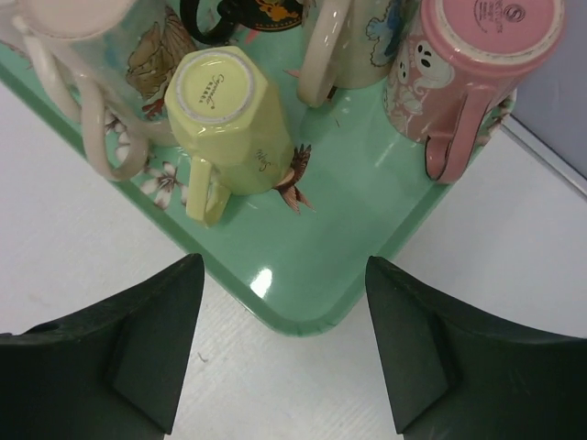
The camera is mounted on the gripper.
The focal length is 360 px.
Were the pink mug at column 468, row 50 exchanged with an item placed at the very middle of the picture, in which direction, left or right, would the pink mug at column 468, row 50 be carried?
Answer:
left
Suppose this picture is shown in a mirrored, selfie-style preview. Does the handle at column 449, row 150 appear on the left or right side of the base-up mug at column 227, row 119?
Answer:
left
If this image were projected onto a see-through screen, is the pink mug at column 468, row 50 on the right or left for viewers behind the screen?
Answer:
left
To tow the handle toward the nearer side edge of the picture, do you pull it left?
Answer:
no
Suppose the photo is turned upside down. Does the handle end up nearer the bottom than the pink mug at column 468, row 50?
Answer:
no
